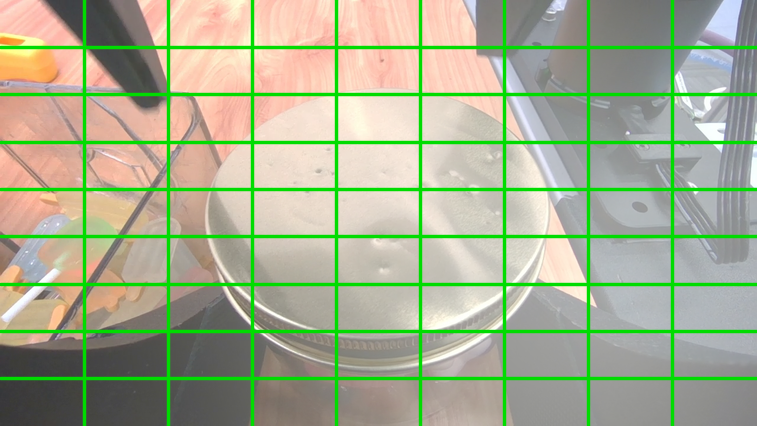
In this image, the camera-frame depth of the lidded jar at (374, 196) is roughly 89 millimeters.
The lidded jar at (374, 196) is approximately 76 millimeters in width.
